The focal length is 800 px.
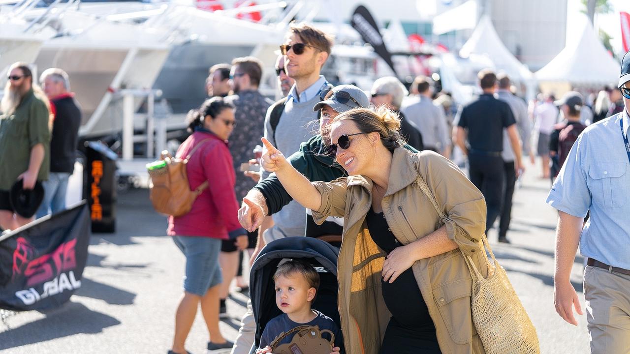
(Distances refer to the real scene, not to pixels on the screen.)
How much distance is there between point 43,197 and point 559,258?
214 inches

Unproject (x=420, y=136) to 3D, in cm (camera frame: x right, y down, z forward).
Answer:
(91, -35, 693)

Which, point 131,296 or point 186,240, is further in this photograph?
point 131,296

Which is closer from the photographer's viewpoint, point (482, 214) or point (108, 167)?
point (482, 214)

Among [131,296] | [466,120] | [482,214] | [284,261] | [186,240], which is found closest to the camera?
[482,214]

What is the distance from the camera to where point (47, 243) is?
20.7 feet

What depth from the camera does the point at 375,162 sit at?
10.3ft

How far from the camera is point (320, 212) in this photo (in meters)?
3.29

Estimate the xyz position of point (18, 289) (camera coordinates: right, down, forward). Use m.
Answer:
(-2.20, 0.84, 5.97)

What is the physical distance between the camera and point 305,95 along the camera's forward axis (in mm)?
4359

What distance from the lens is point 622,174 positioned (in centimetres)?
331

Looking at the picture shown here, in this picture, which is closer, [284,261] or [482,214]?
[482,214]

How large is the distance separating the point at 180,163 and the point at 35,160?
250 centimetres

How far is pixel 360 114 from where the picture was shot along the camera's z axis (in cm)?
314

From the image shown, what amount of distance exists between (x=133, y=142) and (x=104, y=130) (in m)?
1.03

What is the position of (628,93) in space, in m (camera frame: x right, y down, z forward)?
(1.29, -0.35, 3.30)

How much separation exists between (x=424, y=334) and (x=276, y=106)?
6.12 ft

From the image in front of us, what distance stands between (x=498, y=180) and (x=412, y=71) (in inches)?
1003

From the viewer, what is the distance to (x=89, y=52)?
43.7 ft

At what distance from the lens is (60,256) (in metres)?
6.42

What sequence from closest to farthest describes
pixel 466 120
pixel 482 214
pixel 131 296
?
1. pixel 482 214
2. pixel 131 296
3. pixel 466 120

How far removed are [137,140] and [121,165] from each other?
711 millimetres

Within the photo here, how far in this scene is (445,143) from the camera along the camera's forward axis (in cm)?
1027
